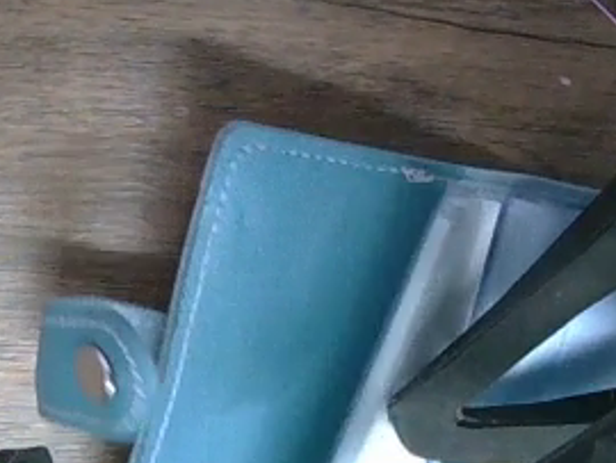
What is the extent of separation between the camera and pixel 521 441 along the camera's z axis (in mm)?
195

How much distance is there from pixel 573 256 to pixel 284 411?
66 millimetres

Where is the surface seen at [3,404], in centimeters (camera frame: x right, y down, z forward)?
(-6.2, 3.5, 18.6)

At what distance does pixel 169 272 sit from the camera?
189mm

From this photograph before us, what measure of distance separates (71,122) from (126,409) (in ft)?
0.184

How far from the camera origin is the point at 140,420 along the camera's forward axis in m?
0.169

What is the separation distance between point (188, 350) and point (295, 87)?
5.8 cm

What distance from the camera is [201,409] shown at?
0.174m

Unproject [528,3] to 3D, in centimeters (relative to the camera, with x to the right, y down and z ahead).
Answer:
(4.9, -5.1, 19.7)

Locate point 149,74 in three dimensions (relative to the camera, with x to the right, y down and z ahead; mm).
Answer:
(-32, -31, 177)

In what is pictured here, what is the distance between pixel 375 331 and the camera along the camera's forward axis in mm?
189

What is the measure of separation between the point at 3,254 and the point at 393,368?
0.083m

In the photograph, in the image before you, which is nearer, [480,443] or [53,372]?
[53,372]

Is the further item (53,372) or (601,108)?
(601,108)

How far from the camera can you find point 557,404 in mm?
198

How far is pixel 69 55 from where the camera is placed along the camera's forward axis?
172mm

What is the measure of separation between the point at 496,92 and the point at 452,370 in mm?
63

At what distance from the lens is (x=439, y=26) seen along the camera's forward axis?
0.192m

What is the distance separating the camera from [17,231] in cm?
17.8

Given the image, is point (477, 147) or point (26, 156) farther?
point (477, 147)
